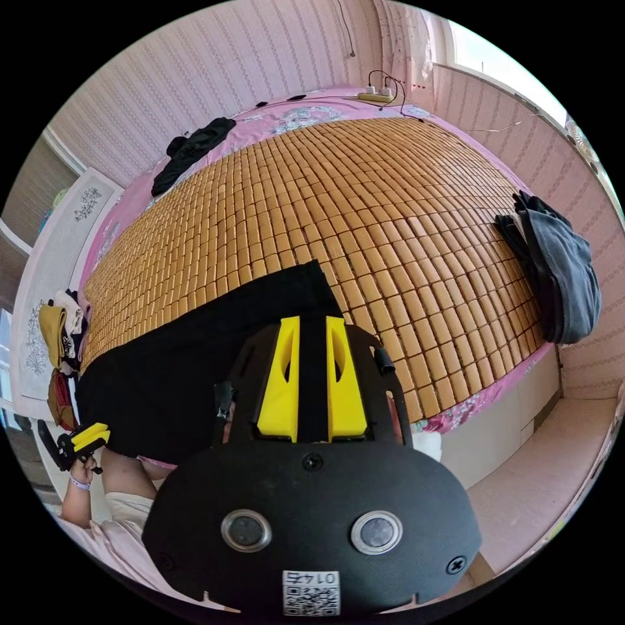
1. Quick one: depth of the spot at (x=245, y=314)?
(A) 74.4cm
(B) 45.8cm
(C) 28.2cm
C
2. depth check: the spot at (x=331, y=231) vs the spot at (x=370, y=302), which is farther
(A) the spot at (x=331, y=231)
(B) the spot at (x=370, y=302)
A
3. Would you say the spot at (x=446, y=221) lies more than 10cm from where the camera is?
(A) Yes
(B) No
A
